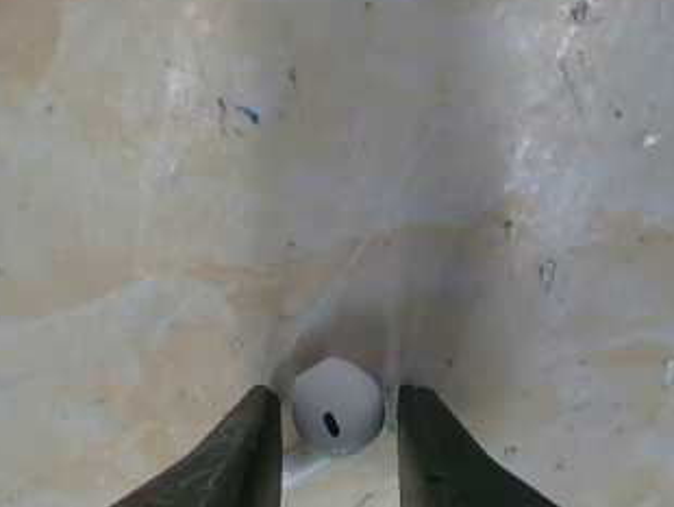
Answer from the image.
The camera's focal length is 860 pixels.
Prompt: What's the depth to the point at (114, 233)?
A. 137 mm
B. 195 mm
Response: A

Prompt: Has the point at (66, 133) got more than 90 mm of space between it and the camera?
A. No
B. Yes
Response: B

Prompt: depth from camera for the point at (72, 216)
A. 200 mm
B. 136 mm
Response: B

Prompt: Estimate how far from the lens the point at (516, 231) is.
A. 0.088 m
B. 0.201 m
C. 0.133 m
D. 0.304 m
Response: C

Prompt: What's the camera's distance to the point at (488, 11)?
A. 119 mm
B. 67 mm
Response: A

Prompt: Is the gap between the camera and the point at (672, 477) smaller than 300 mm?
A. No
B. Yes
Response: B

